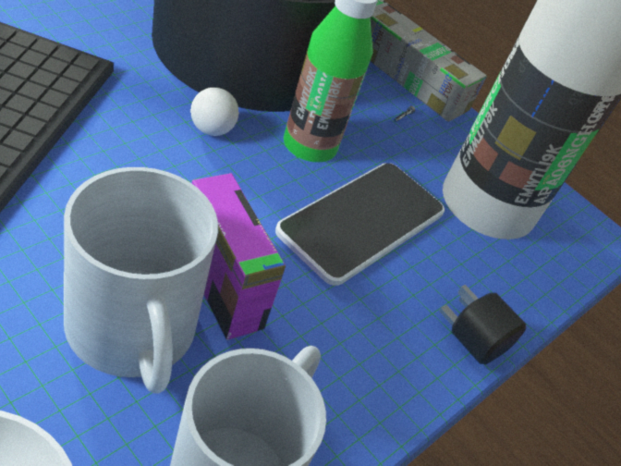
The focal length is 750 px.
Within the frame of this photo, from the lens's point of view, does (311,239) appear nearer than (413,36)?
Yes

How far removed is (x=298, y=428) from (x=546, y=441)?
1.303m

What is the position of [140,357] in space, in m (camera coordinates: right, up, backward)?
(-0.102, -0.075, -0.449)

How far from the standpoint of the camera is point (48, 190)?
554 millimetres

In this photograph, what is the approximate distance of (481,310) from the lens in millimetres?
527

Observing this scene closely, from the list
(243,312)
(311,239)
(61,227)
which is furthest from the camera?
(311,239)

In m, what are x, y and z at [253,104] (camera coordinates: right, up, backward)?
(-0.051, 0.115, -0.669)

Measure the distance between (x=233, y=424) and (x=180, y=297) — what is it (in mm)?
90

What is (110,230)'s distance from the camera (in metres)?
0.480

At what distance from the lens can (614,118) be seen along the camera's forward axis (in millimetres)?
2503

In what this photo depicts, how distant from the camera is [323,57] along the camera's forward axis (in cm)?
57.4

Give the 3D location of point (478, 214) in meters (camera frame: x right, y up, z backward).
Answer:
(0.140, 0.016, -0.627)

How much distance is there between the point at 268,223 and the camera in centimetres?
58.6

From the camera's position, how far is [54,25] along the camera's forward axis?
0.687 metres

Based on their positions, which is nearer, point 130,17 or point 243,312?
point 243,312

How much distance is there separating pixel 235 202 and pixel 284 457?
0.537 ft

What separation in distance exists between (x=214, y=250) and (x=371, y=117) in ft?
0.918

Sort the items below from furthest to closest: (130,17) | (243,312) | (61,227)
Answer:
(130,17), (61,227), (243,312)

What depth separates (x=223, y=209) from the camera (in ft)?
1.593

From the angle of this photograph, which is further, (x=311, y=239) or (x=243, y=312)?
(x=311, y=239)

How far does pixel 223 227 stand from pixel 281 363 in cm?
11.1

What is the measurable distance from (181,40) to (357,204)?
21.1 cm

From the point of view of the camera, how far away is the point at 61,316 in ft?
1.593
